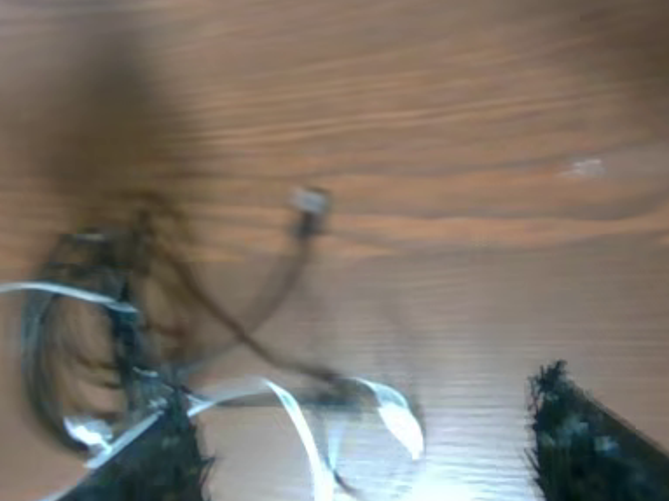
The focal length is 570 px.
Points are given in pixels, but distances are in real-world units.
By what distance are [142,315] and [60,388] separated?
0.303 ft

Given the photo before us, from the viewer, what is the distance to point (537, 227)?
12.34 inches

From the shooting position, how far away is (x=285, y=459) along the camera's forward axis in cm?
36.0

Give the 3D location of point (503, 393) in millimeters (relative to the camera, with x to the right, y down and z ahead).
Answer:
(94, 79, 314)

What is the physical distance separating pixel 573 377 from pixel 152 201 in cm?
30.0

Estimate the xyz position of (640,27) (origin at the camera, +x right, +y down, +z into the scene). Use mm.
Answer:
(167, -122, 300)

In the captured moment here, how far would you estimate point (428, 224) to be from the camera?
33.6 cm

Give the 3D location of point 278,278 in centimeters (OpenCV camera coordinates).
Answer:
(-3.6, 1.8, 37.0)

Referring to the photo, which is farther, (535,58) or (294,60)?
(294,60)

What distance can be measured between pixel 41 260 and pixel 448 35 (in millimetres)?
345

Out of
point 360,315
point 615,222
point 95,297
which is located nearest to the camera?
point 615,222

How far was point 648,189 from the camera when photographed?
0.294 meters

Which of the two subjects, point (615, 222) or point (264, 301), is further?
point (264, 301)

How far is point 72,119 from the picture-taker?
446 mm

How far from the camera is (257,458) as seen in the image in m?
0.367

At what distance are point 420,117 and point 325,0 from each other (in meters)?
0.107

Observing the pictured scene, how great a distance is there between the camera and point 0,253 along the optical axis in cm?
46.3

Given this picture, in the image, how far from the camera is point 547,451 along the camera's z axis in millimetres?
81

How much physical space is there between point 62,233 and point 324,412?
24.9 cm

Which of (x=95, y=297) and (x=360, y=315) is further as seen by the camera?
(x=95, y=297)

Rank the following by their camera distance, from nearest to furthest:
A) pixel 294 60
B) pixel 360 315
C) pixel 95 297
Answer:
pixel 360 315
pixel 294 60
pixel 95 297

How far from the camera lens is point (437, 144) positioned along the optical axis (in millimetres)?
337
